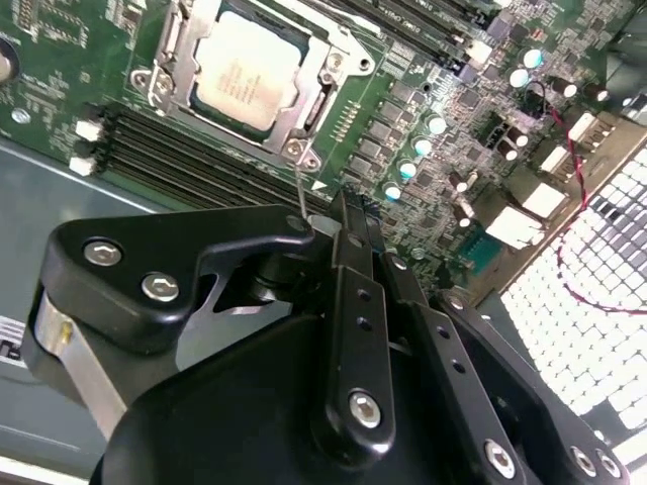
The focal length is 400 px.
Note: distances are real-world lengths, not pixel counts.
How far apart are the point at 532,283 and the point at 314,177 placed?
122mm

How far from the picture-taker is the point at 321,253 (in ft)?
0.38

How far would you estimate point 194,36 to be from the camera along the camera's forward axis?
0.18 metres

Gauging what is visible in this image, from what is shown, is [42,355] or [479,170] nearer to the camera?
[42,355]

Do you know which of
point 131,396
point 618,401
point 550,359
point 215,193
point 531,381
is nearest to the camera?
point 131,396

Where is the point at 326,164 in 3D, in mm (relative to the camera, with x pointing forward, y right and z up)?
(215, 2, 41)

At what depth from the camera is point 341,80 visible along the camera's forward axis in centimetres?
18.8

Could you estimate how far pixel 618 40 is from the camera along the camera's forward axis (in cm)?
17.9

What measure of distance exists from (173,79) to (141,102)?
0.03 meters

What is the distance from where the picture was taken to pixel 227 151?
0.21m

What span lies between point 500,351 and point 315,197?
14.2cm

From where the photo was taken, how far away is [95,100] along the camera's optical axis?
0.660 feet

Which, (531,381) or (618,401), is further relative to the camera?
(618,401)

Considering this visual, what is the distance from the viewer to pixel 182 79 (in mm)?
188

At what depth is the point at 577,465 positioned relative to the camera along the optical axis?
0.07 m

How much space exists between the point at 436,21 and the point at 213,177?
0.436 ft

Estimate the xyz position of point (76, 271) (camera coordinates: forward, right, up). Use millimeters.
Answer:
(67, -41, -5)

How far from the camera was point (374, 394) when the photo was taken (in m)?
0.07

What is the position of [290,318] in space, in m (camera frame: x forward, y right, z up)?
(0.086, -0.007, -0.017)

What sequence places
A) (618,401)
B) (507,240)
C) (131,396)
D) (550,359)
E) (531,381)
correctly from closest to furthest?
(131,396) → (531,381) → (618,401) → (550,359) → (507,240)

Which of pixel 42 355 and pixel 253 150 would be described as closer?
pixel 42 355

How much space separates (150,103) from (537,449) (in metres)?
0.21

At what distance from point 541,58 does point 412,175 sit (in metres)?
0.08
